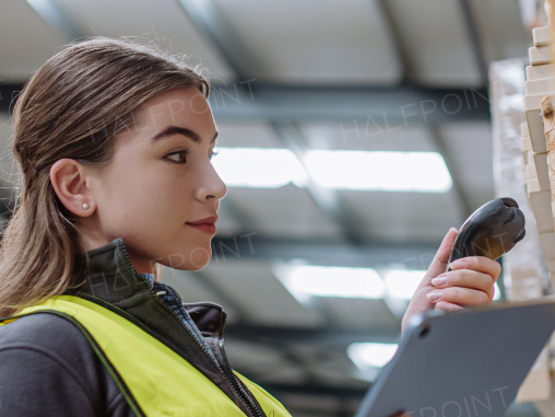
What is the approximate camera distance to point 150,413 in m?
1.50

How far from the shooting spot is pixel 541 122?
224 centimetres

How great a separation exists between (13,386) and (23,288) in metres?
0.41

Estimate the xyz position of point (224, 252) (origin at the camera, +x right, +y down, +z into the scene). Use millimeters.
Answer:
(-694, 578, 14373)

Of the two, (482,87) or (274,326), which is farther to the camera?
(274,326)

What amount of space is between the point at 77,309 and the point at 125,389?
16cm

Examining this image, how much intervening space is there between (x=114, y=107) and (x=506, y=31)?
8136mm

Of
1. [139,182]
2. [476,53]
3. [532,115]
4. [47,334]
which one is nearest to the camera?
[47,334]

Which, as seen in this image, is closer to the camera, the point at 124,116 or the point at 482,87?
the point at 124,116

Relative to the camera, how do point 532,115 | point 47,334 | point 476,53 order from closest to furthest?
point 47,334, point 532,115, point 476,53

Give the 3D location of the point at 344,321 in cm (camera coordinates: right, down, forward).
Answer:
(112, 186, 1791)

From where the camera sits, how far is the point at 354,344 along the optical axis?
18307 mm

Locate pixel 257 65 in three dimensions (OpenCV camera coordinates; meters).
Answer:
(-0.19, -1.34, 10.22)

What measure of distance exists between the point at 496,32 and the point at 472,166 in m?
2.28

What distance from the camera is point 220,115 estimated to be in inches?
405

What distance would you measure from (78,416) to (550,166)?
1.16m

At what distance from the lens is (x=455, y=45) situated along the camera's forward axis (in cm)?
962

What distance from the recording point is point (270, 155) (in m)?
11.7

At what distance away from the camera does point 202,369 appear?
1.72 metres

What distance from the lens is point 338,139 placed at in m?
11.1

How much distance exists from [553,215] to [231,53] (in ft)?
25.3

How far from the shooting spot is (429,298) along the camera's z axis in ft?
6.00

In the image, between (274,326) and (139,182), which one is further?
(274,326)
